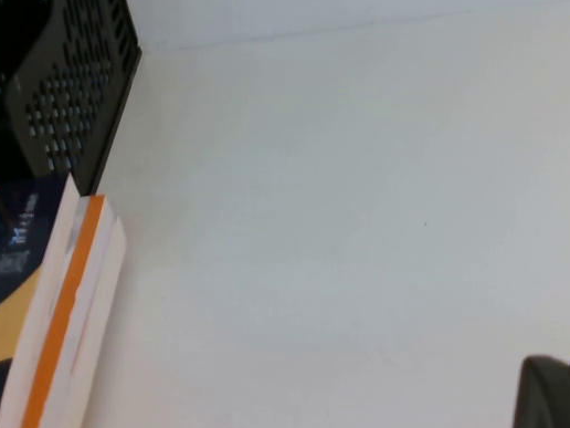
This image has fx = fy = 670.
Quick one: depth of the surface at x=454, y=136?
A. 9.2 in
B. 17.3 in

B

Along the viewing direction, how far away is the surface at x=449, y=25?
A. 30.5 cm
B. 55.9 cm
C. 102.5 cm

B

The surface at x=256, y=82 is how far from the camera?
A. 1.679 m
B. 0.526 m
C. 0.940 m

B

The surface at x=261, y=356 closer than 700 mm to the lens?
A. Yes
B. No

A

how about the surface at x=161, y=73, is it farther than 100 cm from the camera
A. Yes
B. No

B

